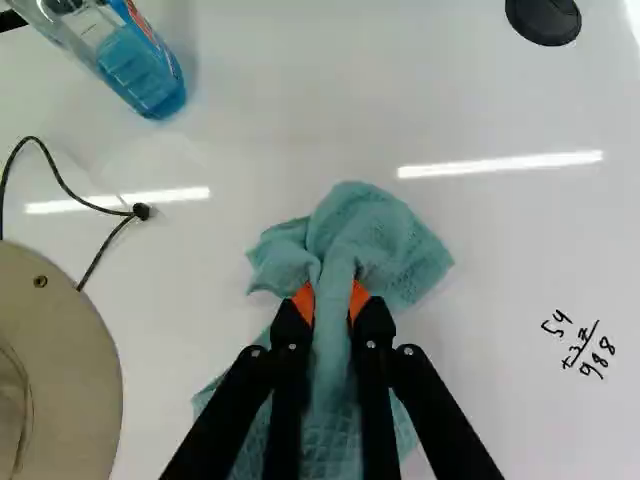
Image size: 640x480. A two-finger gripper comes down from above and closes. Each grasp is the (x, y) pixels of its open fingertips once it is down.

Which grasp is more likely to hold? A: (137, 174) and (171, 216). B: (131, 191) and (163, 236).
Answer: B

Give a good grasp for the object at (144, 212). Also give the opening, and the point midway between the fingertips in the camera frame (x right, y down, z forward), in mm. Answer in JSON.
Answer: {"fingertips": [[140, 232], [153, 194]], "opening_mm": 40, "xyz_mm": [-182, -36, 238]}

